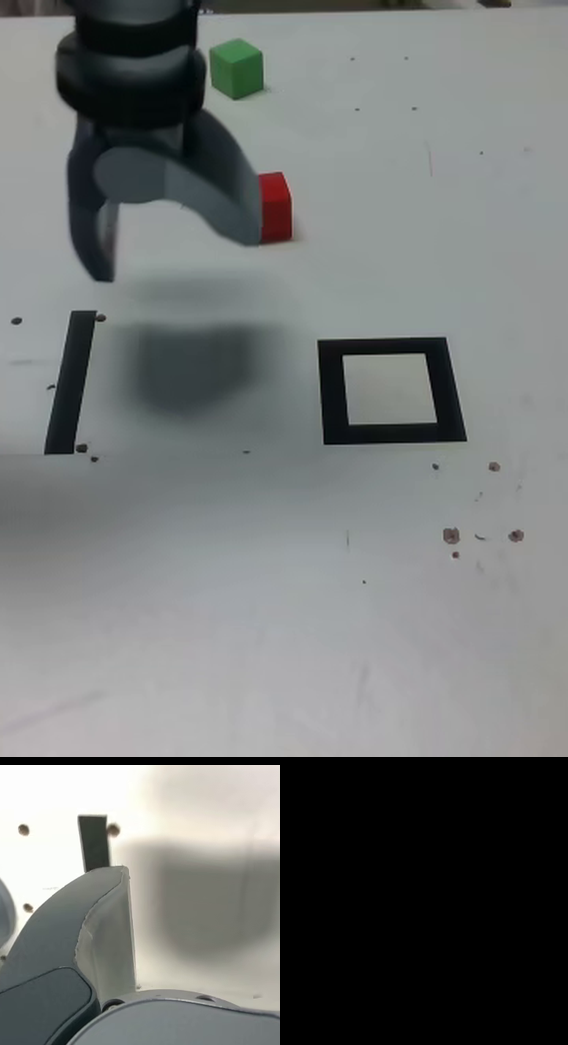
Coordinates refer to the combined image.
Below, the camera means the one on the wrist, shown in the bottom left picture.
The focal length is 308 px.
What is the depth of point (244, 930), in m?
0.225
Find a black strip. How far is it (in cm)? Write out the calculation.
Pixel: (93, 842)
Endpoints: (81, 843), (108, 841)
Span in pixels = √((108 − 81)² + (843 − 841)²) = 27 px
True span ≈ 1.9 cm
Distance = focal length × true span ÷ span in pixels = 308 × 1.9 ÷ 27 = 21.7 cm
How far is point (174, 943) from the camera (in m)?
0.243
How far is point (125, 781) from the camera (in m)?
0.186
